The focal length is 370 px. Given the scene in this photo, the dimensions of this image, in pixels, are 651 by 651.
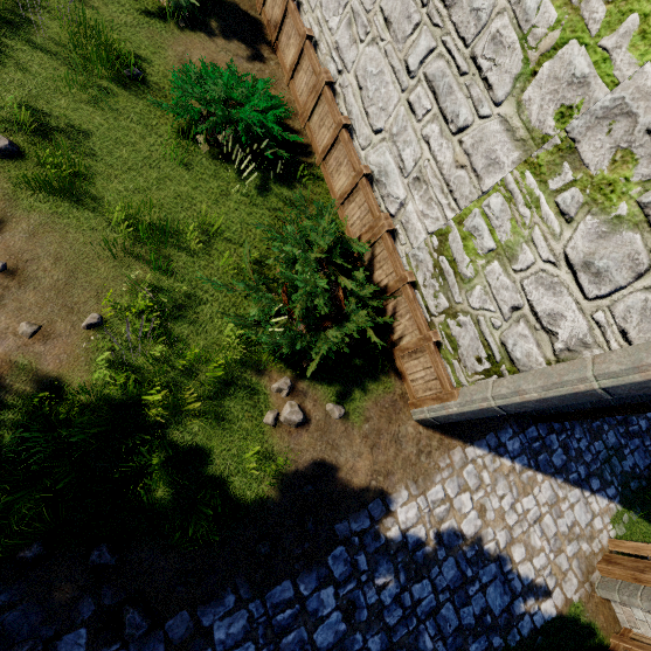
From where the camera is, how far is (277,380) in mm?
5622

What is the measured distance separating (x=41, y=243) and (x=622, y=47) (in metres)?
6.67

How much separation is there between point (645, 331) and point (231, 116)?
20.7 feet

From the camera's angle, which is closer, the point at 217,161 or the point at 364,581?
the point at 364,581

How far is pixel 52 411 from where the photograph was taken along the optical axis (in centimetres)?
430

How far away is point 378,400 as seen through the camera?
6222mm

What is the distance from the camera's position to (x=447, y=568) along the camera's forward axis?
5.79m

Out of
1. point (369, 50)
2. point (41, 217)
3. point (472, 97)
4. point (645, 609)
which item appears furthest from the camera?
point (645, 609)

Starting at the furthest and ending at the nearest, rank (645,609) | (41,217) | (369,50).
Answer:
(645,609)
(369,50)
(41,217)

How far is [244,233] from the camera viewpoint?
6181 mm

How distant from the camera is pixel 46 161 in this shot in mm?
5139

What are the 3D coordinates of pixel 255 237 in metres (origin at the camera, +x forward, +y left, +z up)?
(6.23, 1.15, 1.47)

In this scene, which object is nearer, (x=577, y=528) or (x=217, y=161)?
(x=217, y=161)

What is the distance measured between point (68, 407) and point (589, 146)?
607 centimetres

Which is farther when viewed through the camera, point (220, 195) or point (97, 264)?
point (220, 195)

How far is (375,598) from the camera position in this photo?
5221 millimetres

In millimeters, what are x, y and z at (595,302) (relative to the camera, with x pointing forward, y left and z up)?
(3763, -2822, 248)

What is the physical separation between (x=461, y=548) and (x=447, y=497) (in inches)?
30.1

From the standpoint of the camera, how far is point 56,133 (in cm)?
497

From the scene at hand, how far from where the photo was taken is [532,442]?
7375 millimetres

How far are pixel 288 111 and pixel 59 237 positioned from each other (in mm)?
4324

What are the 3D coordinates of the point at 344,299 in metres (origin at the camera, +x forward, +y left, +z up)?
(5.65, -0.30, 0.40)

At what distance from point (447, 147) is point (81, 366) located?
17.9 ft
